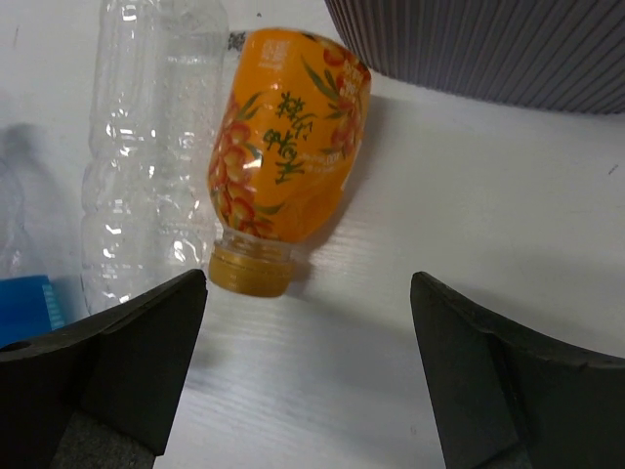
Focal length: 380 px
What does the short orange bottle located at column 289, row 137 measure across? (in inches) It's about 2.5 inches across.
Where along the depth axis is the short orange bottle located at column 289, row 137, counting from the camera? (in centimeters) It's roughly 15.8 centimeters from the lens.
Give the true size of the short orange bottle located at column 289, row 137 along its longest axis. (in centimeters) close to 11.5 centimeters
